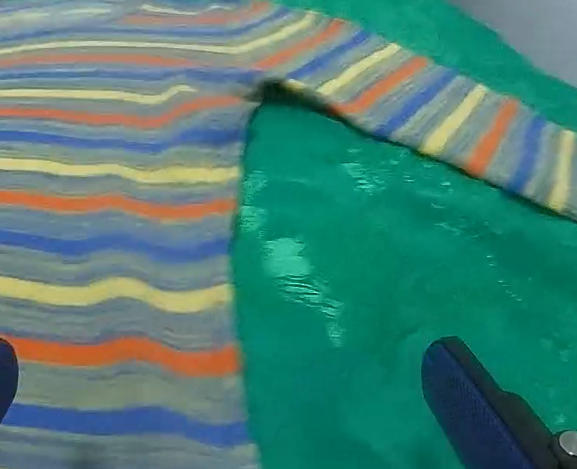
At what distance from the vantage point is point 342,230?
8.48 inches

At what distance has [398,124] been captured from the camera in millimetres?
275

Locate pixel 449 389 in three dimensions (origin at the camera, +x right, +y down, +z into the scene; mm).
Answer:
(37, 35, 102)

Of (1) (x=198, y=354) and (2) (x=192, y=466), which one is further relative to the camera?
(1) (x=198, y=354)

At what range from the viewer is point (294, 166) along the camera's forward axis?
9.59 inches

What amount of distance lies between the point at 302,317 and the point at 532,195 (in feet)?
0.49

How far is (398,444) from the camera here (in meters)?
0.15

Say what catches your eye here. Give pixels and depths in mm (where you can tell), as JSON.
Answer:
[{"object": "sleeve", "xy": [468, 128], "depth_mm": 282}, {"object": "shiny green bedspread", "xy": [444, 329]}]

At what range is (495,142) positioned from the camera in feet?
0.90

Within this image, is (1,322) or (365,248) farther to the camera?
(365,248)

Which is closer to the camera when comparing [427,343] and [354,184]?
[427,343]

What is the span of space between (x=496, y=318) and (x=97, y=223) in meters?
0.18

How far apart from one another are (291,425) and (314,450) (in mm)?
12

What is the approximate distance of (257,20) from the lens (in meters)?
0.38

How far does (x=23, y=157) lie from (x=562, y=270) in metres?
0.28

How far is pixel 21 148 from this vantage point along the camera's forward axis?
0.23 m

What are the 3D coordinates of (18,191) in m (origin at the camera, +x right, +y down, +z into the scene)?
(-0.131, -0.020, 0.207)

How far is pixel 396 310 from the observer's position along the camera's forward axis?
18.9 centimetres
